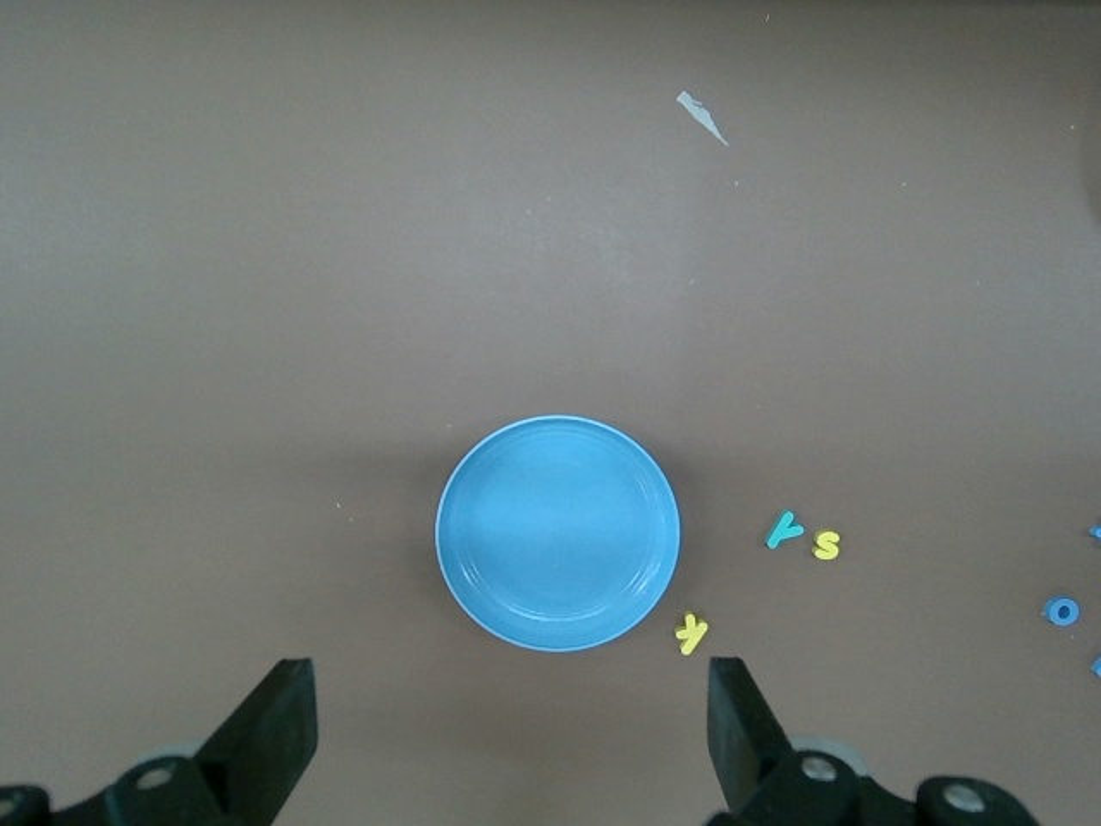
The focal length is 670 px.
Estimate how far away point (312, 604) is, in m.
0.572
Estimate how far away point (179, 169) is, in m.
0.523
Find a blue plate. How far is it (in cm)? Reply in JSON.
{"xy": [556, 520], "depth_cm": 55.7}
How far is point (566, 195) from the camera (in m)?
0.528
